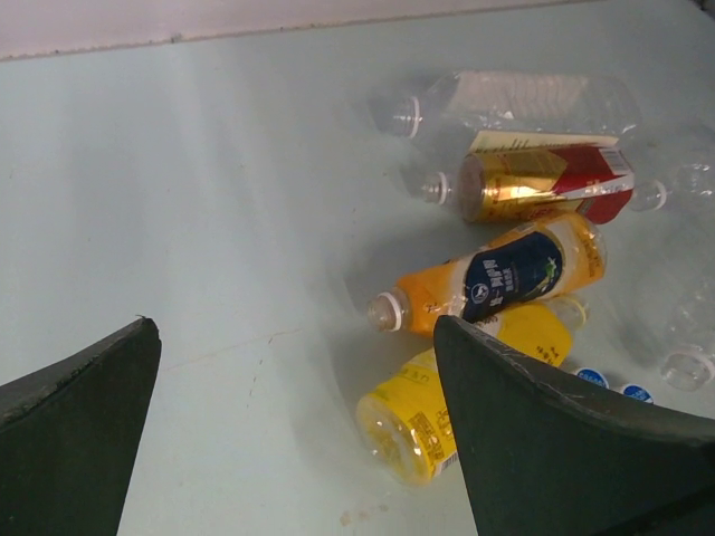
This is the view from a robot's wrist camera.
With fingertips that can travel 600 millimetres in a straight line, would the gripper manage to reach the dark-blue label at <514, 270>?
a: No b: Yes
Answer: b
In the camera image, which side of the gripper is the yellow bottle at <544, 259> on: left or right?
a: right b: left
Answer: a
Would the fingertips end up beyond the yellow bottle at <544, 259> if the gripper moved forward exactly 200 millimetres?
a: No b: Yes
Answer: b
